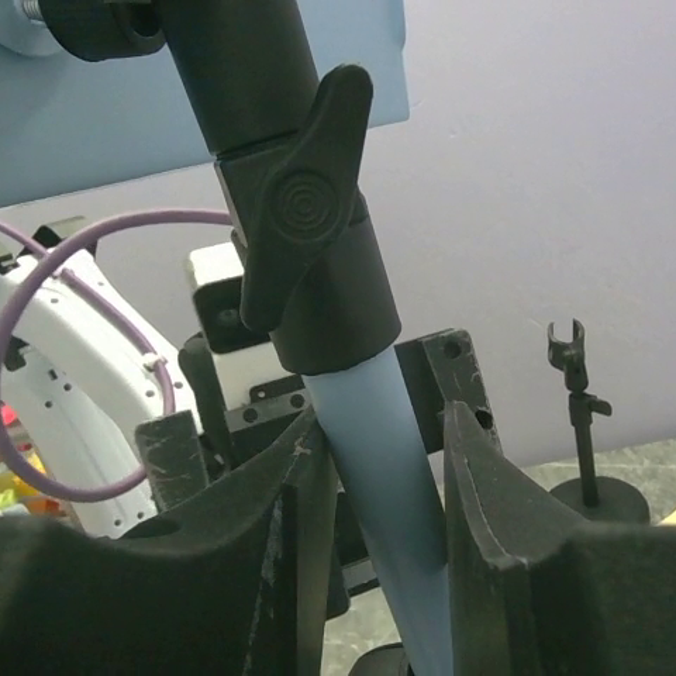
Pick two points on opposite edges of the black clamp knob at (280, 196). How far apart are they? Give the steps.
Physical size ~ 2.2 cm
Endpoints: (228, 193), (361, 201)
Apparent size = sqrt((361 - 228)**2 + (201 - 193)**2) = 133 px
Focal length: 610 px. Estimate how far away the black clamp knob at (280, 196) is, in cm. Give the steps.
Distance from the camera = focal length * physical size / apparent size = 610 * 2.2 / 133 = 10.1 cm
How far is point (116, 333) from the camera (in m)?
0.398
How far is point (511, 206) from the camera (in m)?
0.713
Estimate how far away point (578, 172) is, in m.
0.701
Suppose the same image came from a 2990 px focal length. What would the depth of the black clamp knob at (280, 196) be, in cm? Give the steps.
Distance from the camera = focal length * physical size / apparent size = 2990 * 2.2 / 133 = 49.5 cm
